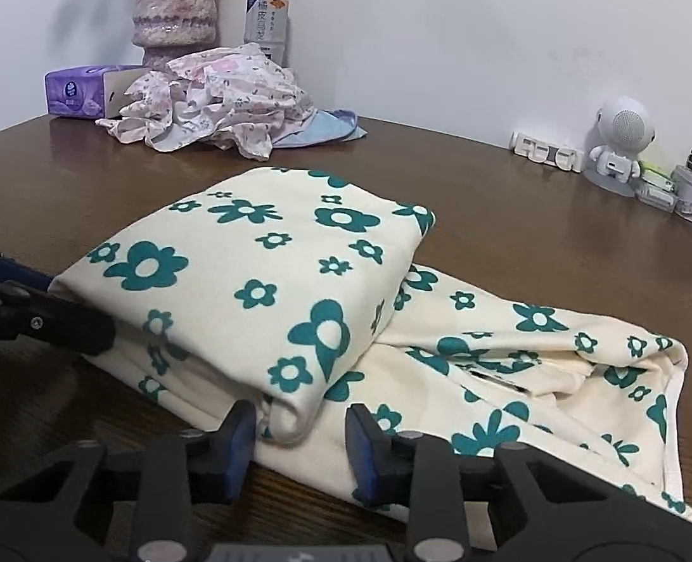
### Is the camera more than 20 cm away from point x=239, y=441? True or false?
False.

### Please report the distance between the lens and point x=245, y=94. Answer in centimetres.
About 46.8 cm.

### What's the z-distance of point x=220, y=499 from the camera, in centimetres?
About 8.6 cm.

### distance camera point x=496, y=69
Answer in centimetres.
About 61.8 cm.

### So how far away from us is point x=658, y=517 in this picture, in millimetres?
About 57 mm.

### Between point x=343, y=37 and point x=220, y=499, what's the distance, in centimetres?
About 70.8 cm.

